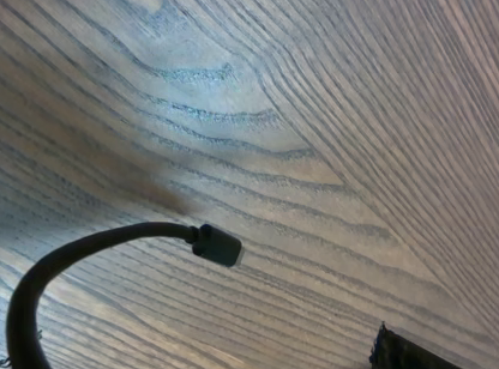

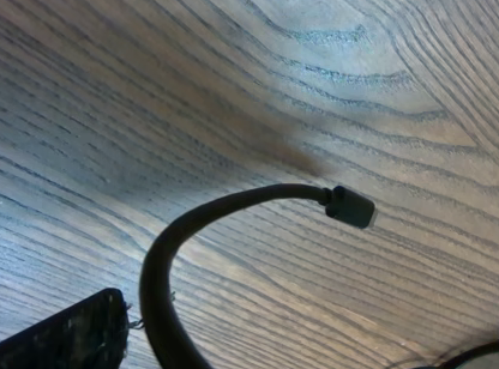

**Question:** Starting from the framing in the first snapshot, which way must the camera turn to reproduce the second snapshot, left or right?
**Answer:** Left

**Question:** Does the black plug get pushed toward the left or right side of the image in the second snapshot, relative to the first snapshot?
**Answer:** Right

